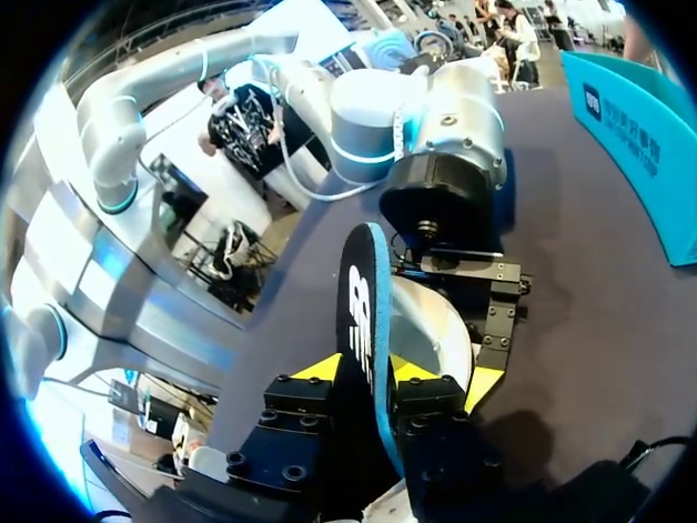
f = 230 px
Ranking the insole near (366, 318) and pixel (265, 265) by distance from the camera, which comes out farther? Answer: Pixel (265, 265).
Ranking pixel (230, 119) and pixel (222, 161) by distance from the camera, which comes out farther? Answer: Pixel (222, 161).
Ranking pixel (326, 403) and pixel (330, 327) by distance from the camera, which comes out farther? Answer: Pixel (330, 327).
